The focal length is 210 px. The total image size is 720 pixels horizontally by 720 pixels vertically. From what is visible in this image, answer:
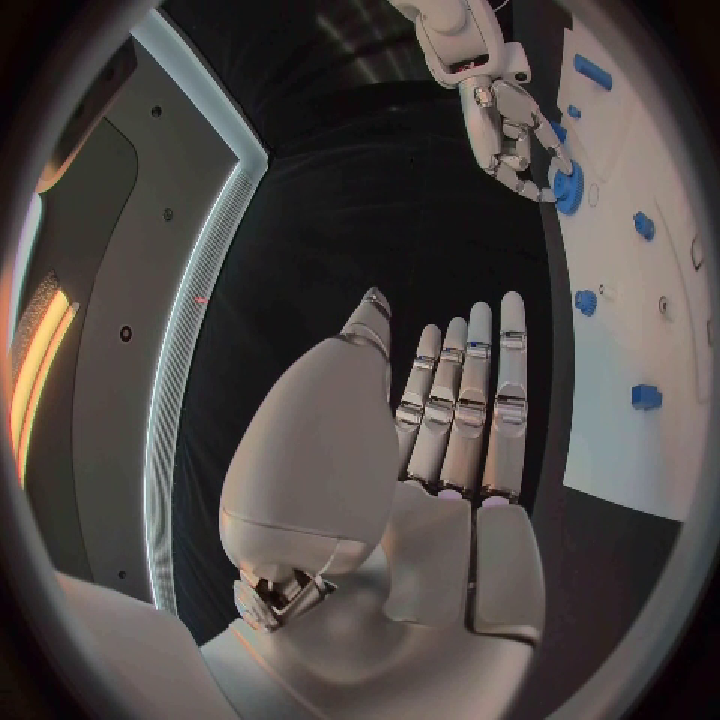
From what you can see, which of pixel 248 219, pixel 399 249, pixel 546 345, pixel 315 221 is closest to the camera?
pixel 546 345

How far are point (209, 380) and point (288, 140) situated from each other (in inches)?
62.16

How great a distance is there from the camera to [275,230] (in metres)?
1.024

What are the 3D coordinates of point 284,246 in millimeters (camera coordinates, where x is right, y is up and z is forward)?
(-414, 472, 954)

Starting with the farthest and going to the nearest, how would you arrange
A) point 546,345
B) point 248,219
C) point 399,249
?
point 248,219 → point 399,249 → point 546,345

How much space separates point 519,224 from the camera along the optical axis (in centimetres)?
61.0

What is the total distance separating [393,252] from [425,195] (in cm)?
29.7

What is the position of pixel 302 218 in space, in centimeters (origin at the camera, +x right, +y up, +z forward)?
(-33.3, 61.2, 97.2)

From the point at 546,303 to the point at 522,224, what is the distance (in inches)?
11.66

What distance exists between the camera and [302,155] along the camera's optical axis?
1.213 metres

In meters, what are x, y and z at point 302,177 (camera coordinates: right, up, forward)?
(-0.406, 0.958, 1.105)

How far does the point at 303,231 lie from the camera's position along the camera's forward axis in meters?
0.936

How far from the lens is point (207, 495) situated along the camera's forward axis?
72.9 centimetres

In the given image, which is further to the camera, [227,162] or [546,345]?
[227,162]

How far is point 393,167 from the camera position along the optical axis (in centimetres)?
87.7

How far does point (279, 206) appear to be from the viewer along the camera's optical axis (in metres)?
1.085

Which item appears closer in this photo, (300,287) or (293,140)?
(300,287)

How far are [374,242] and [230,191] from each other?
1220mm

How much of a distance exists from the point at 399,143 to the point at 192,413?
169.9 centimetres

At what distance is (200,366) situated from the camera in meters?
0.949

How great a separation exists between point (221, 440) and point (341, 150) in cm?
150.2

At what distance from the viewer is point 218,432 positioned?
79.3 cm

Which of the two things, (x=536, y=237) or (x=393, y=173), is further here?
(x=393, y=173)
